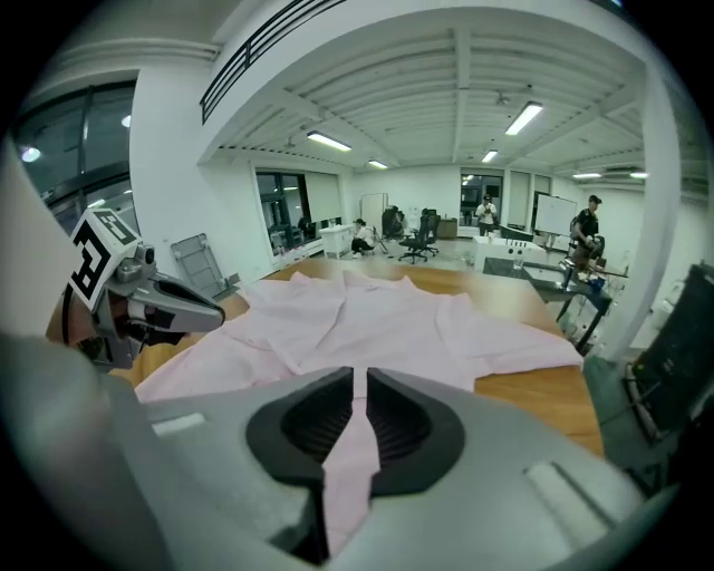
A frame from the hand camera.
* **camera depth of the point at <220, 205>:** 245.4 centimeters.
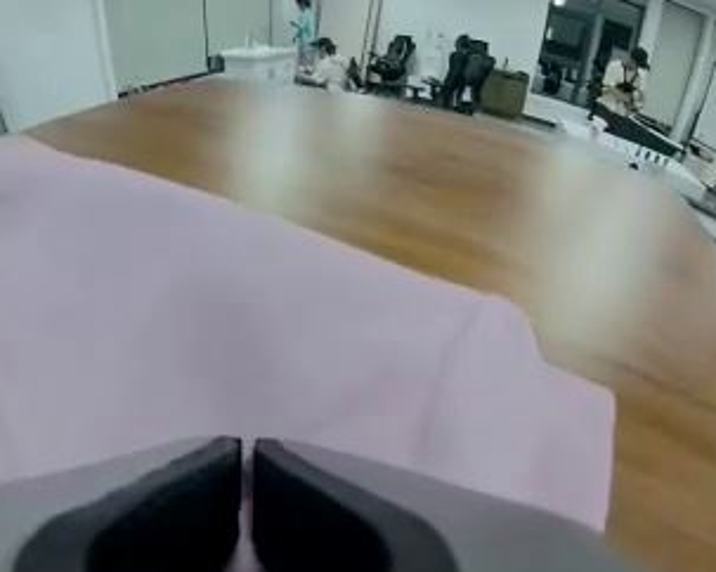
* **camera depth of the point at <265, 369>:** 14.6 centimeters.
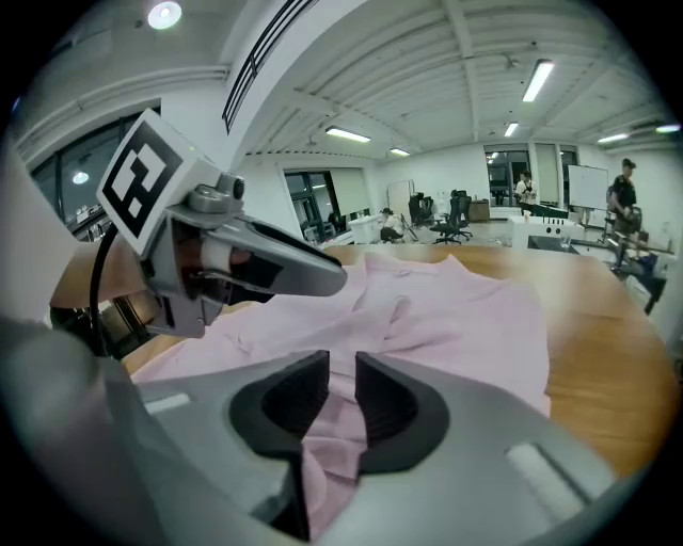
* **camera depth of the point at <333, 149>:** 386.6 centimeters.
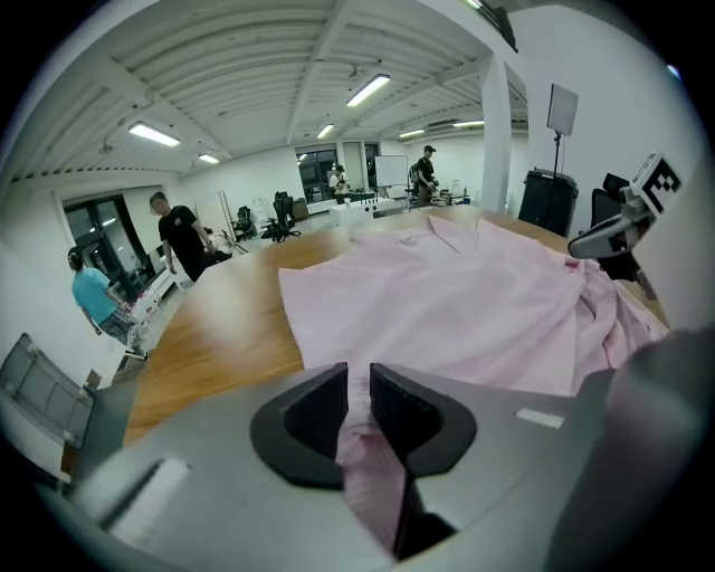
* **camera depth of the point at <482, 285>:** 19.0 centimeters.
